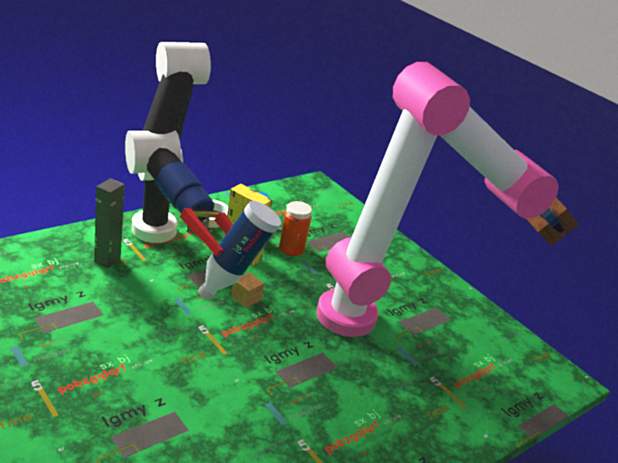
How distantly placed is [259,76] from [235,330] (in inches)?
135.85

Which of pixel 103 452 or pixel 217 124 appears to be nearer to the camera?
pixel 103 452

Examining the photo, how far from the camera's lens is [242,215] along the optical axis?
4.120 ft

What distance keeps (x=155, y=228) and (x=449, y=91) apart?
0.786m

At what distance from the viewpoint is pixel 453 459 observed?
1366 millimetres

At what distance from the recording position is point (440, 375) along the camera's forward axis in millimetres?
1556

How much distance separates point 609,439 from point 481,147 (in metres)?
1.565

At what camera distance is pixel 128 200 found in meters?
3.267

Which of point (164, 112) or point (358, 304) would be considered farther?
point (358, 304)

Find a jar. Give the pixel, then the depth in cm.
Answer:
(295, 228), 177.9 cm

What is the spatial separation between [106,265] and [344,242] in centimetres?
53.1

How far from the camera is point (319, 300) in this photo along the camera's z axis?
64.76 inches

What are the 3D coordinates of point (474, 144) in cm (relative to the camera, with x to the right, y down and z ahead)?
(32.0, -16.8, 143.3)

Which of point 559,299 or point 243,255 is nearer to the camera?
point 243,255

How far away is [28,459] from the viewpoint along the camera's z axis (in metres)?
1.205

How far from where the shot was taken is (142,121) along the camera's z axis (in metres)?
3.938

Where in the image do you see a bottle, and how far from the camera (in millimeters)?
[239,248], 1257 millimeters

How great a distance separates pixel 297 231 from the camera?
178.2cm

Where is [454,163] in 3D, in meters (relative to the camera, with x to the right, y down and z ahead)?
(0.822, -0.386, 4.195)
